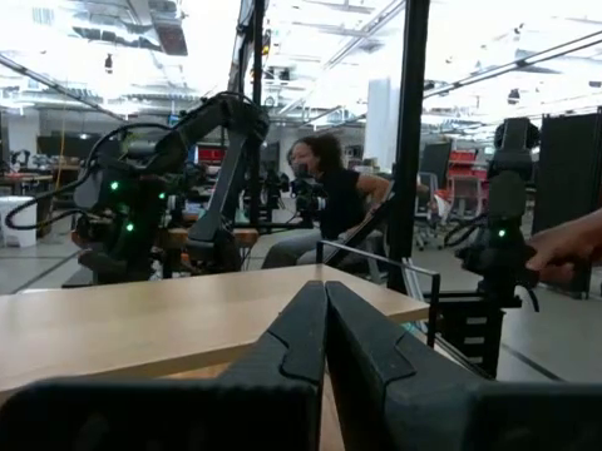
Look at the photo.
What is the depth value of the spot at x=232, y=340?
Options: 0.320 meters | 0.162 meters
0.320 meters
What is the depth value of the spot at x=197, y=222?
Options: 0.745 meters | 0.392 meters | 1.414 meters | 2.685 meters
0.745 meters
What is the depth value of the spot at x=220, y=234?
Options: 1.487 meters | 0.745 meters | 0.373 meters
0.745 meters
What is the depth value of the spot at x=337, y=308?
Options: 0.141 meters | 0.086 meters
0.086 meters
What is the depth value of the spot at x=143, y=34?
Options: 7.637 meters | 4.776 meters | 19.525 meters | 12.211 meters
4.776 meters
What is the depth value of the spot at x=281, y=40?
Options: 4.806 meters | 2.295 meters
4.806 meters
